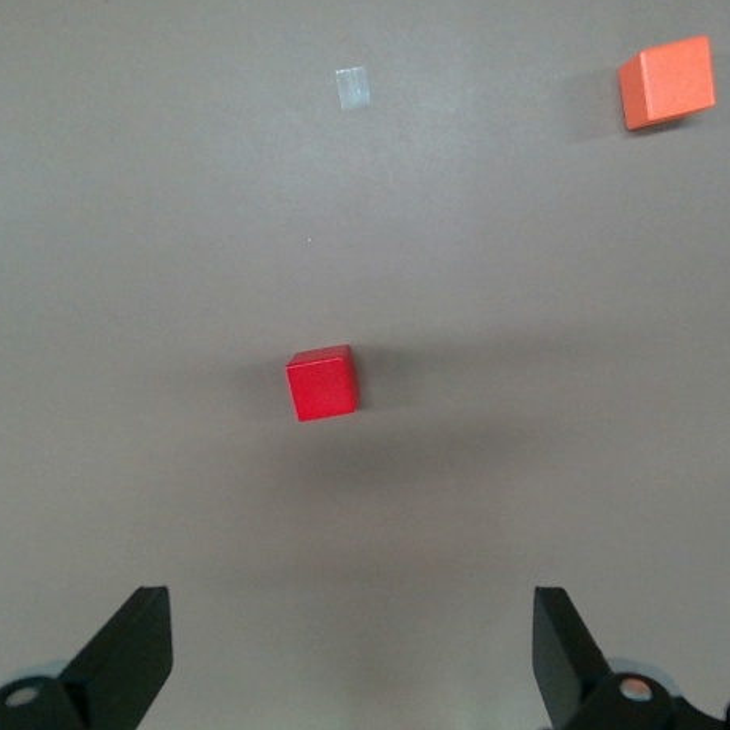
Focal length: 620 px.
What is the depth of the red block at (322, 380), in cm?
51.1
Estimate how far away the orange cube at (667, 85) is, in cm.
43.8
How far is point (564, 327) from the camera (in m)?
0.531
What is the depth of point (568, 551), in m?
0.582
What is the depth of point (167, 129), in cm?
49.6
